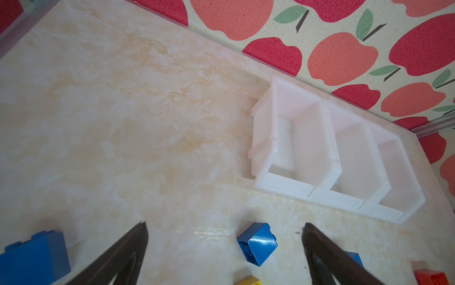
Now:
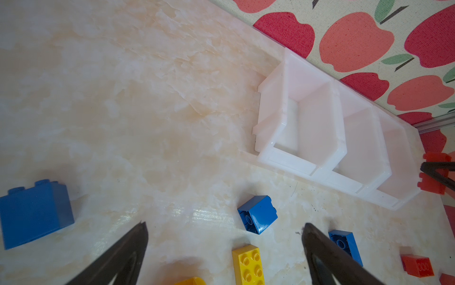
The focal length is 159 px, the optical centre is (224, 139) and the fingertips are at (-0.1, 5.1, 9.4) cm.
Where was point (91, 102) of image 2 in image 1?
[88, 145]
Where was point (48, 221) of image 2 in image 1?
[43, 275]
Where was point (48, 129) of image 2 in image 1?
[46, 176]
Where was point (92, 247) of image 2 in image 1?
out of view
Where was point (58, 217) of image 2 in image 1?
[53, 268]
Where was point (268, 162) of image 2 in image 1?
[265, 187]
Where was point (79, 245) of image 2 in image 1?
out of view
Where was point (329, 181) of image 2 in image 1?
[329, 200]
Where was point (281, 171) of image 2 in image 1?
[278, 194]
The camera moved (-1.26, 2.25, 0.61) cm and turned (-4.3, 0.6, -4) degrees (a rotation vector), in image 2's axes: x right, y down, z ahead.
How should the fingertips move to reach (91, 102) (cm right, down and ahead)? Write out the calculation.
Same point in image 1: (88, 145)
Lens distortion: small, but non-square pixels can throw off triangulation
Depth ~ 20.1 cm
Right of the camera ~ -16.8 cm
Down from the camera ~ -4.3 cm
From the fingertips = (right, down, depth) - fingertips = (-16.8, -4.3, 20.1) - (-0.1, 5.1, 9.4) = (-16.7, -9.4, 10.7) cm
Is that point where the fingertips would close? no
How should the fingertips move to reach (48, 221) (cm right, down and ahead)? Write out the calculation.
Same point in image 1: (43, 275)
Lens distortion: small, but non-square pixels can throw off triangulation
Depth ~ 13.5 cm
Right of the camera ~ -15.0 cm
Down from the camera ~ 6.5 cm
From the fingertips = (right, down, depth) - fingertips = (-15.0, 6.5, 13.5) - (-0.1, 5.1, 9.4) = (-14.9, 1.4, 4.1) cm
Is that point where the fingertips would close? no
